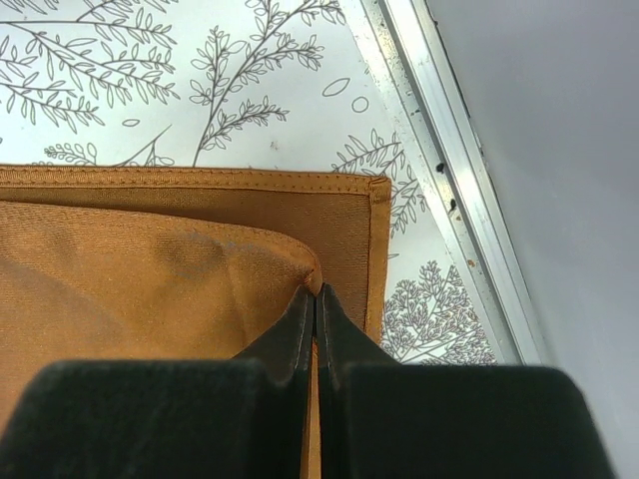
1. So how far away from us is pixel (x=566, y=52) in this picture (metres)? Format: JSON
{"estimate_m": 0.112}
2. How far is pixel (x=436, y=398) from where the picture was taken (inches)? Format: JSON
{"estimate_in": 1.3}
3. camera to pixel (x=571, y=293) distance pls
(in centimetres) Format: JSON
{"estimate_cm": 16.9}
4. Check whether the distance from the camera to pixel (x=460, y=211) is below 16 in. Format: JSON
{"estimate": true}
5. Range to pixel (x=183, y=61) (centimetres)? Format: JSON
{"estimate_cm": 13.7}
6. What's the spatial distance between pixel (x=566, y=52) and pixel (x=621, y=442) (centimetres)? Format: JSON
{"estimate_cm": 19.7}
